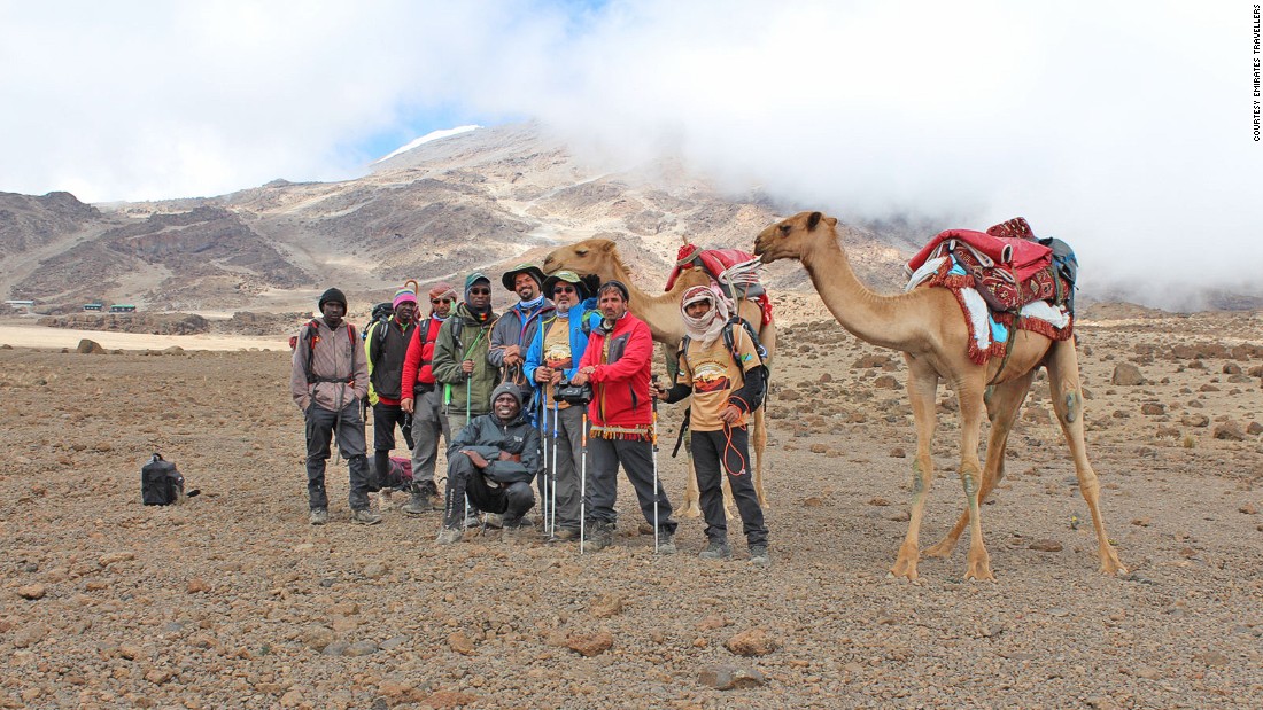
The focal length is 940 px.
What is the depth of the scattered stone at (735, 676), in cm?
473.0
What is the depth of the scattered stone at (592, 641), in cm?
519.5
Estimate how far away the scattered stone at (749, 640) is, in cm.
514.5
